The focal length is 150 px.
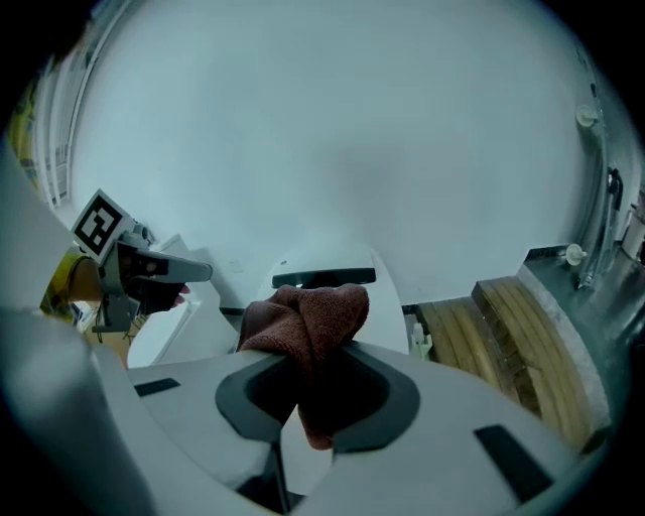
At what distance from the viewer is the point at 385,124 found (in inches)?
13.50

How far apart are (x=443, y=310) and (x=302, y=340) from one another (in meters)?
0.892

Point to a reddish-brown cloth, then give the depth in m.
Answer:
(307, 317), 0.095 m

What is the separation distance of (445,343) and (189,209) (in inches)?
53.37

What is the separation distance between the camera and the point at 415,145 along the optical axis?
36.1cm

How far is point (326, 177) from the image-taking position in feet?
1.523

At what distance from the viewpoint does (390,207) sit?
488mm

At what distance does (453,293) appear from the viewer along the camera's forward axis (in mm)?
668

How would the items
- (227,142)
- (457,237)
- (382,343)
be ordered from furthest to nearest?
(457,237), (227,142), (382,343)

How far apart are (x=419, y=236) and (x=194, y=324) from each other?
1.077 metres

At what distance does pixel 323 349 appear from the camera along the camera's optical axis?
3.27 inches

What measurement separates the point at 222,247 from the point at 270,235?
295mm

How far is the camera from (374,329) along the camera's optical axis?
0.302 m

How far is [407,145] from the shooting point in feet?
1.204

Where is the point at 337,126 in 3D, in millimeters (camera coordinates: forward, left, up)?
(367, -43, 405)

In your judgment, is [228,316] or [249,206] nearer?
[249,206]

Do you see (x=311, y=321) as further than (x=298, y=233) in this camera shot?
No

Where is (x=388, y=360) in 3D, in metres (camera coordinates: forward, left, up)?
(0.068, -0.034, -0.052)
